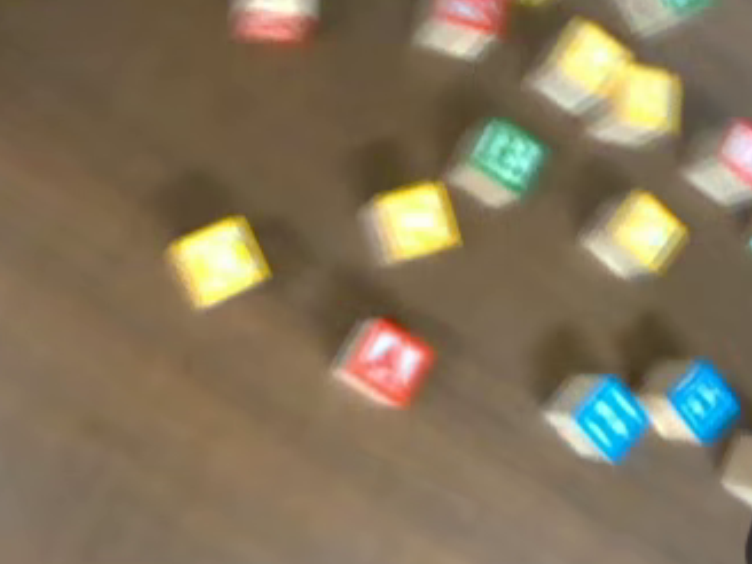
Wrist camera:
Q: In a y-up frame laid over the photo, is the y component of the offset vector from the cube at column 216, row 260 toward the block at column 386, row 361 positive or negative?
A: negative
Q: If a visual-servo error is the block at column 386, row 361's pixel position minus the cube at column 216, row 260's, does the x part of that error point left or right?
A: right
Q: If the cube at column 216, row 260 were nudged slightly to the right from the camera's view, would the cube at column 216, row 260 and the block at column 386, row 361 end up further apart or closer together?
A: closer together
